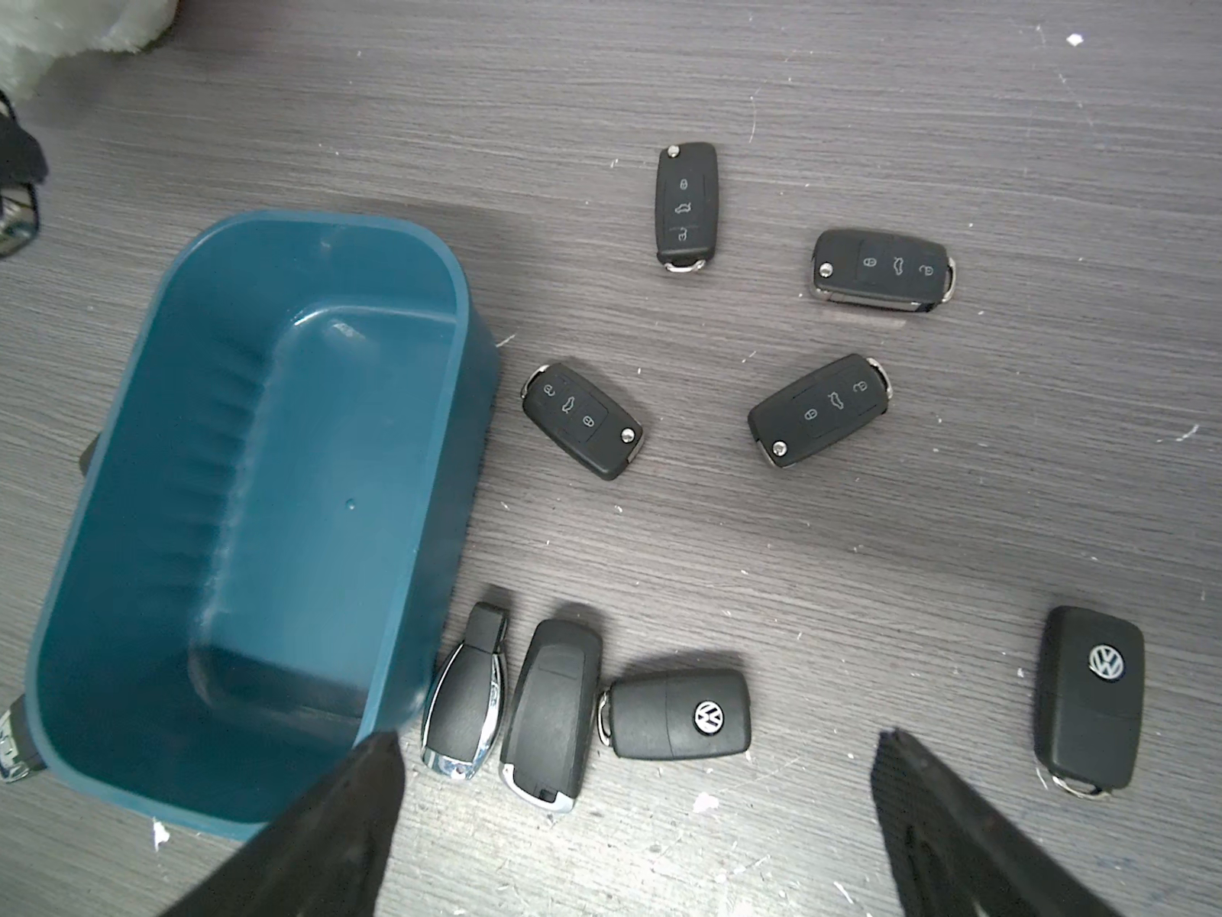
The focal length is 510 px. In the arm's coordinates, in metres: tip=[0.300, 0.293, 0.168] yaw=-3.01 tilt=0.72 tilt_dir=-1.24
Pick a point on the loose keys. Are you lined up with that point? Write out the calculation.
Loose keys: at (678, 715)
Spot straight below the gripper: (713, 661)
Error right in the picture ≈ -0.015 m
Error up in the picture ≈ -0.021 m
Picture right, in the arm's axes = (cos(yaw), sin(yaw)) = (cos(-3.01), sin(-3.01)) = (-0.991, -0.131)
Picture up, in the arm's axes = (-sin(yaw), cos(yaw)) = (0.131, -0.991)
Move = error right * picture right + error up * picture up = -0.015 * (-0.991, -0.131) + (-0.021) * (0.131, -0.991) = (0.012, 0.023) m
Goal = tip + move = (0.300, 0.293) + (0.012, 0.023) = (0.312, 0.316) m
Distance to move = sqrt(0.012^2 + 0.023^2) = 0.026 m
Lined up (within 0.02 m)? 0.026 >= 0.02, so no
